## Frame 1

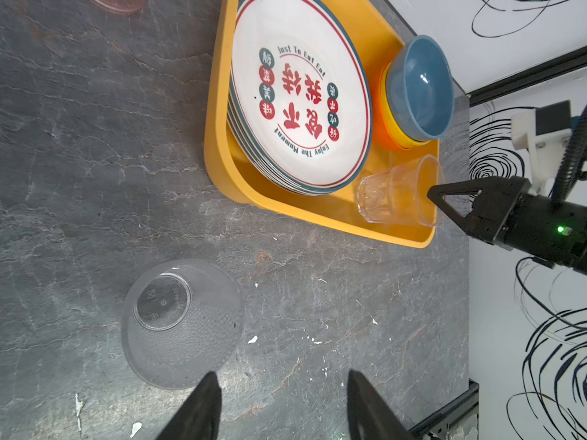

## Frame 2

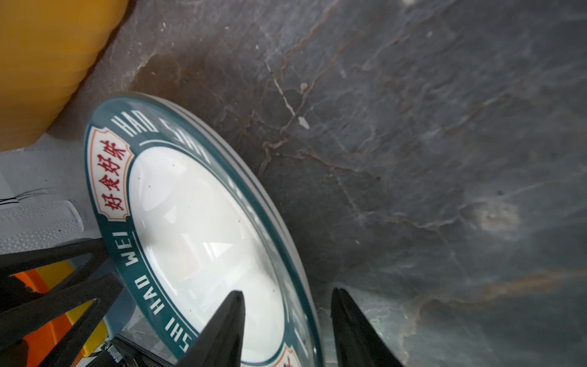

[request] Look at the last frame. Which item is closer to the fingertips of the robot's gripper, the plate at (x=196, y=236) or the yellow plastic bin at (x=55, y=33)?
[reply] the plate
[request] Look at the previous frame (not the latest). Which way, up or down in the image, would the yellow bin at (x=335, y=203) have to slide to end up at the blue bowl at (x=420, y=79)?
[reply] up
